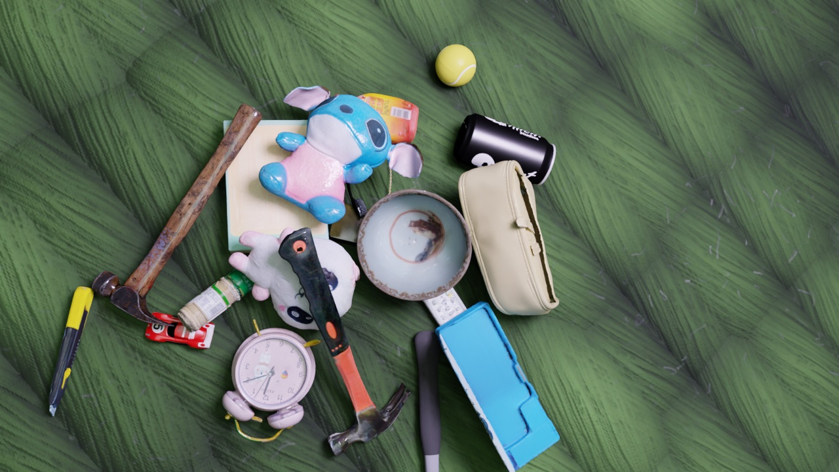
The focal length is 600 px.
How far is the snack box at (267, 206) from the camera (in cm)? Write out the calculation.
Edge pixels: (276, 119), (276, 236)
Real size across the line of sight ≈ 17.3 cm
Size in pixels = 236 - 119 = 117 px
Distance = focal length × real size / size in pixels = 600 × 17.3 / 117 = 88.7 cm
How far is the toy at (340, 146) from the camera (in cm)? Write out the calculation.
Edge pixels: (283, 99), (418, 177)
Real size across the line of sight ≈ 21.9 cm
Size in pixels = √((418 - 283)² + (177 - 99)²) = 156 px
Distance = focal length × real size / size in pixels = 600 × 21.9 / 156 = 84.2 cm
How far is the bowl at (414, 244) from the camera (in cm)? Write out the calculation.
Edge pixels: (357, 244), (471, 244)
Real size across the line of sight ≈ 16.6 cm
Size in pixels = 471 - 357 = 114 px
Distance = focal length × real size / size in pixels = 600 × 16.6 / 114 = 87.4 cm
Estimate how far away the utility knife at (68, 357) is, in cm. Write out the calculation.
Edge pixels: (85, 287), (50, 413)
Real size across the line of sight ≈ 17.7 cm
Size in pixels = √((85 - 50)² + (413 - 287)²) = 131 px
Distance = focal length × real size / size in pixels = 600 × 17.7 / 131 = 81.1 cm
